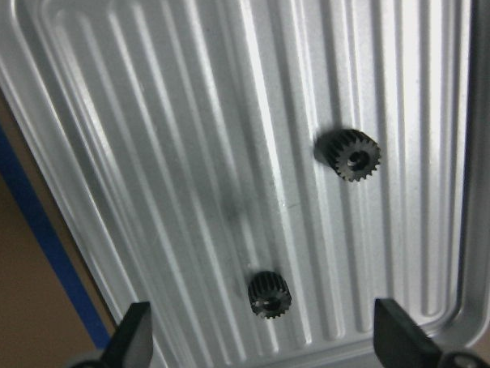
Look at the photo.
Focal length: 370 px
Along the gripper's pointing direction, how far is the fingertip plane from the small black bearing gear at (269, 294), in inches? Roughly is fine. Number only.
1
